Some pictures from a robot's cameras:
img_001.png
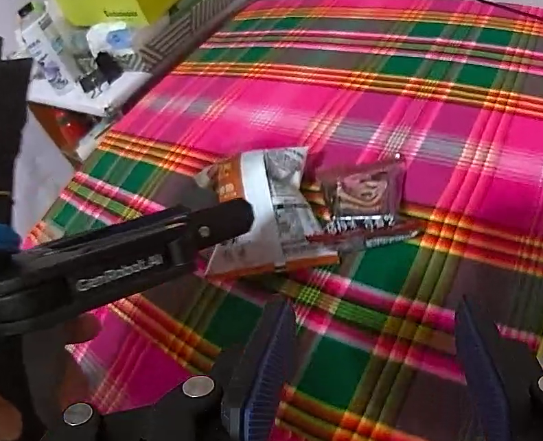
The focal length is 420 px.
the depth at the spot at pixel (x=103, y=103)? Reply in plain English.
The spot at pixel (x=103, y=103) sits about 0.595 meters away.
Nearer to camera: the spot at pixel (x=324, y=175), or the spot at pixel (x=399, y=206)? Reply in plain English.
The spot at pixel (x=399, y=206) is closest.
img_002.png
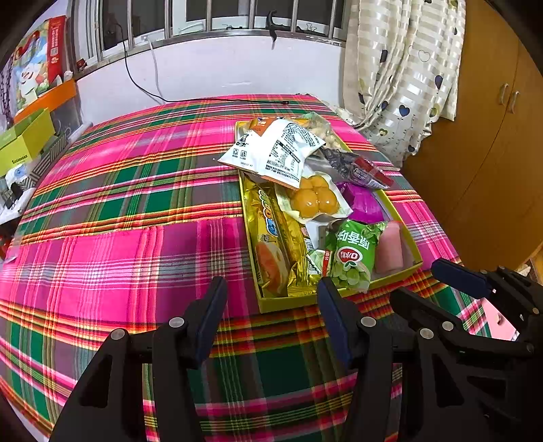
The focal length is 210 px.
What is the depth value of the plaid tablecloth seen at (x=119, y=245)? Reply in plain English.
I'd estimate 0.185 meters.
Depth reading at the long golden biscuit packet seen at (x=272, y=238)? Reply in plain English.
It's roughly 0.167 meters from the lens.
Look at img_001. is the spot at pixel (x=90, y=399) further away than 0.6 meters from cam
no
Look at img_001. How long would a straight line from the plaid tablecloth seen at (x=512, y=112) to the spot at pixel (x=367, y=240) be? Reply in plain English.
Roughly 0.171 meters.
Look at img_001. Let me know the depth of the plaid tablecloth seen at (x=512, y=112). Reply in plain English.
Around 0.291 meters.
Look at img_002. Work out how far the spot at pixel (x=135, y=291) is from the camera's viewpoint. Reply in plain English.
That's 0.157 meters.
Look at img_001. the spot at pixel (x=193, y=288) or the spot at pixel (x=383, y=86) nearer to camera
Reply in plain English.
I'd say the spot at pixel (x=193, y=288).
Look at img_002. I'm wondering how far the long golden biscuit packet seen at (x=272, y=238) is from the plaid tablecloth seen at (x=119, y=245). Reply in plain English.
About 0.168 meters apart.
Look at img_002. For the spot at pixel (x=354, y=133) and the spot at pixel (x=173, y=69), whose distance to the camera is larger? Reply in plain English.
The spot at pixel (x=173, y=69) is further away.
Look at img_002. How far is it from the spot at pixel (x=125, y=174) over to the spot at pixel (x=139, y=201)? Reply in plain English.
Approximately 0.086 meters.
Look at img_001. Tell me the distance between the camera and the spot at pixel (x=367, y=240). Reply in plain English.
The spot at pixel (x=367, y=240) sits about 0.249 meters away.
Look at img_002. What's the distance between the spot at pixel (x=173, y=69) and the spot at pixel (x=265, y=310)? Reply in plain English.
Approximately 0.840 meters.
